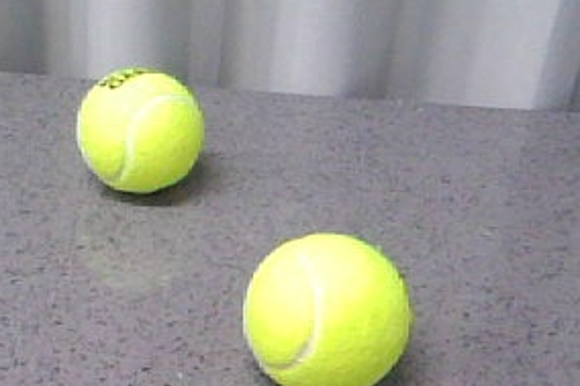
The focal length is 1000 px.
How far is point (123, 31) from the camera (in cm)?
66.3
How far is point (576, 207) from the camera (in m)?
0.563
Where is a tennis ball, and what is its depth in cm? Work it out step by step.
Pixel: (325, 309)
Edges: (244, 315), (411, 315)
Apparent span = 411 − 244 = 167 px
True span ≈ 6.5 cm
Depth = focal length × true span / apparent span = 1000 × 6.5 / 167 = 38.9 cm
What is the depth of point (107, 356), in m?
0.430
